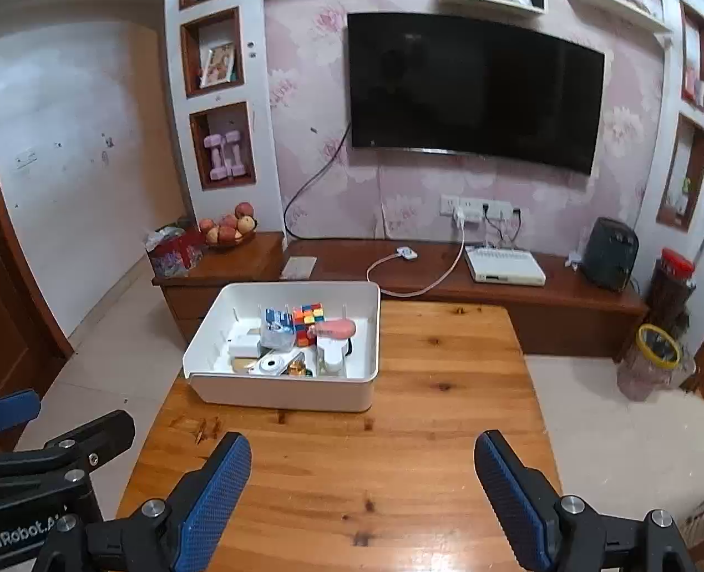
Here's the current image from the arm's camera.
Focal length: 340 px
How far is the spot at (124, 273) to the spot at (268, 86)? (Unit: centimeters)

about 178.0 cm

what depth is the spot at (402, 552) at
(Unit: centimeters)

about 30.5 cm

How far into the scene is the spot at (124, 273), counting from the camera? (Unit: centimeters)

about 214.7 cm

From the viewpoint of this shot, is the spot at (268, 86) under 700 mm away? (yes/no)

no

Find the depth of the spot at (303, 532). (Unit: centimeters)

about 33.2 cm

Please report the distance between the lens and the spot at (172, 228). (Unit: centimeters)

about 122.0 cm

